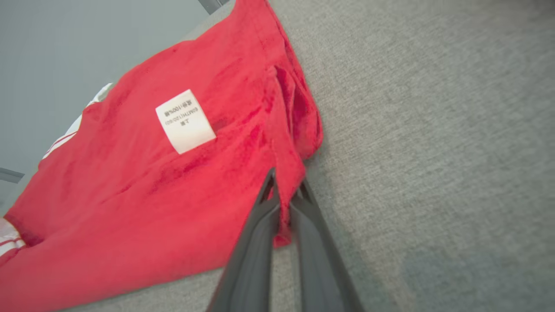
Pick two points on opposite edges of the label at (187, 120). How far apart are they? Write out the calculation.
Real span ≈ 2.9 cm
Opposite edges: (165, 132), (203, 112)
Span in pixels = √((203 - 165)² + (132 - 112)²) = 43 px
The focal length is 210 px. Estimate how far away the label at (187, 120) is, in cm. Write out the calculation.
Distance = focal length × real span / span in pixels = 210 × 2.9 / 43 = 14.2 cm
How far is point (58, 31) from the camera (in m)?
0.441
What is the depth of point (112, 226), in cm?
14.9
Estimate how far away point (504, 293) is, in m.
0.068
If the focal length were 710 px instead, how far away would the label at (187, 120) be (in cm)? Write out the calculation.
Distance = focal length × real span / span in pixels = 710 × 2.9 / 43 = 47.9 cm
